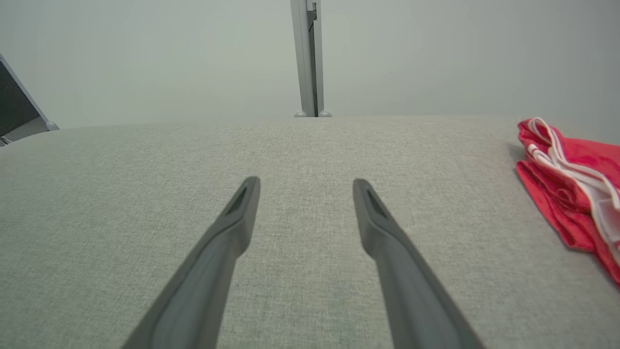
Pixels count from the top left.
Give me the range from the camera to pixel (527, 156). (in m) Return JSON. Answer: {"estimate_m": 0.238}
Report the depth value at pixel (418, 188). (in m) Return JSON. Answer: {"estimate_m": 0.224}
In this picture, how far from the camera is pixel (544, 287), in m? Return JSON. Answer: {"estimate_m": 0.146}
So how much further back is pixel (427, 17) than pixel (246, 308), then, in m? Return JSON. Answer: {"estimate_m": 0.364}
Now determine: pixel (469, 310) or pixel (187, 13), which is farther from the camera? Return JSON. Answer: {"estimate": "pixel (187, 13)"}
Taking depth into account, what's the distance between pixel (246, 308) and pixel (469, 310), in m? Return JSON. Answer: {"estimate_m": 0.138}
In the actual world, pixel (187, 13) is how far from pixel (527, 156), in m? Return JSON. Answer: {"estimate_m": 0.725}
